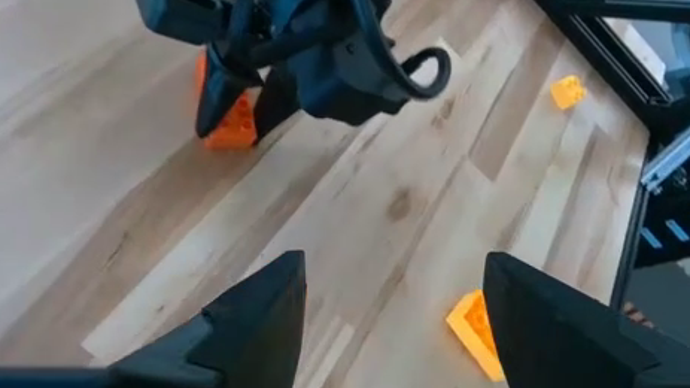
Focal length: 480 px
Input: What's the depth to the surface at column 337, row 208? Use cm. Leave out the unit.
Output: 37.3
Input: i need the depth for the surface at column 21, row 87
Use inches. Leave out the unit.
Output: 11.6
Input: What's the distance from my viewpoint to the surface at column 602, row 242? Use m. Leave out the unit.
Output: 0.525
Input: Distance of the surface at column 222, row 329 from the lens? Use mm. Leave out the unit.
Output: 70
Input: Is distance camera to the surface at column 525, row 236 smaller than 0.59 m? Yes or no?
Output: Yes
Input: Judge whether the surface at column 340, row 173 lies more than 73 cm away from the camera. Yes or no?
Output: No
